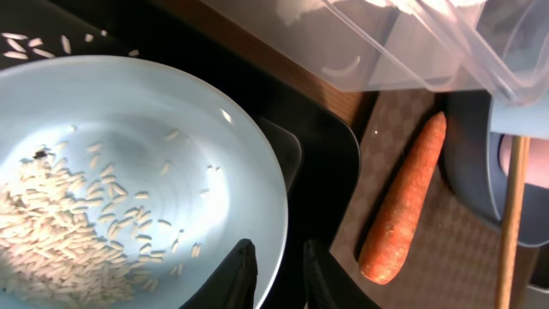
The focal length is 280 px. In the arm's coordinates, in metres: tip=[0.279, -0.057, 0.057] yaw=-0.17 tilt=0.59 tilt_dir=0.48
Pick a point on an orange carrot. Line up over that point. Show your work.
Orange carrot: pixel (383, 252)
Going straight down, the gripper lands at: (230, 214)
Error right in the image ≈ 0.103 m
Error up in the image ≈ -0.040 m
Image right, in the arm's axes = (cos(yaw), sin(yaw)) = (cos(-0.17), sin(-0.17)) = (0.986, -0.169)
Image up, in the arm's axes = (-sin(yaw), cos(yaw)) = (0.169, 0.986)
Move = error right · image right + error up · image up = 0.103 · (0.986, -0.169) + (-0.040) · (0.169, 0.986) = (0.095, -0.057) m
Goal = tip + move = (0.279, -0.057) + (0.095, -0.057) = (0.374, -0.114) m
Length of the move = √(0.095² + (-0.057)²) = 0.111 m
Lined up to begin with (within 0.02 m)? 0.111 ≥ 0.02, so no
